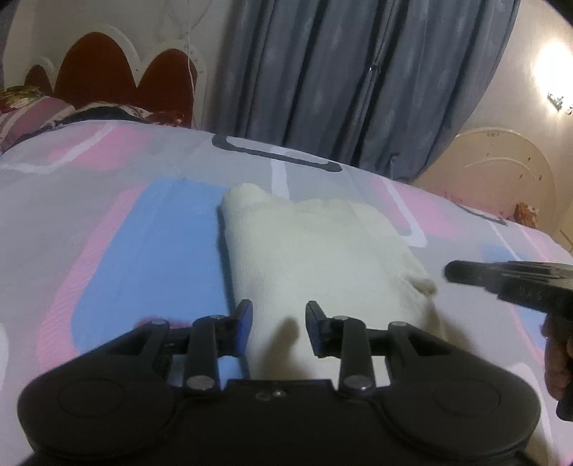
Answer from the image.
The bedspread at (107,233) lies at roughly 21.8 cm from the camera.
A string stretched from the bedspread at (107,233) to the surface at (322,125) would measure 121.5 cm.
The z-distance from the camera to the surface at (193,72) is 104.8 cm.
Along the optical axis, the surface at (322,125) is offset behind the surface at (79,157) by 92.6 cm.
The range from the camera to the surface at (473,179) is 133.4 cm.
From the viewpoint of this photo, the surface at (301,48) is 94.8 cm away.
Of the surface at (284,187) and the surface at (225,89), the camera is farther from the surface at (225,89).
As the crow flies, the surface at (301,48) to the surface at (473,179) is 128.5 cm.
